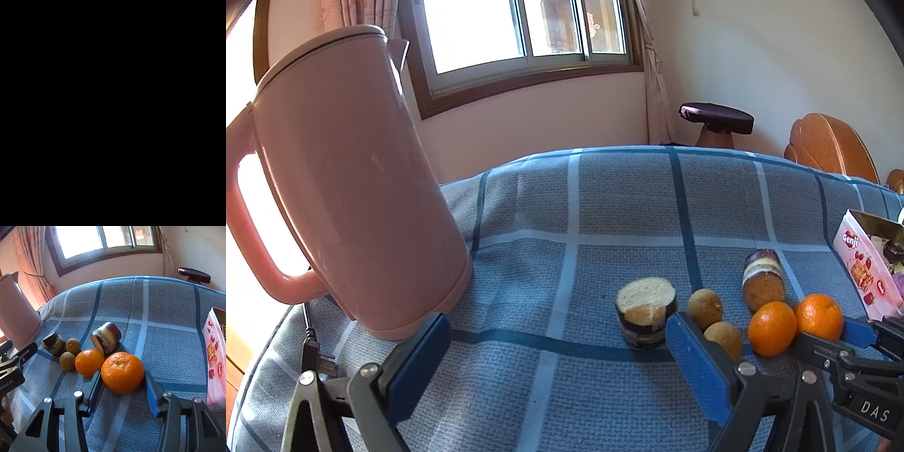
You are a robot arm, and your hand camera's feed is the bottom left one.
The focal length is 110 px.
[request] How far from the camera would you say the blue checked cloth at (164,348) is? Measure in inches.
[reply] 5.5
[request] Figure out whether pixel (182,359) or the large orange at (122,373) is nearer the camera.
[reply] large orange at (122,373)
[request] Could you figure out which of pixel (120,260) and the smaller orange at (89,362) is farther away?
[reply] pixel (120,260)
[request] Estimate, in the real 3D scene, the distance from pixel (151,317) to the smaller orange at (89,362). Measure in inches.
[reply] 5.2
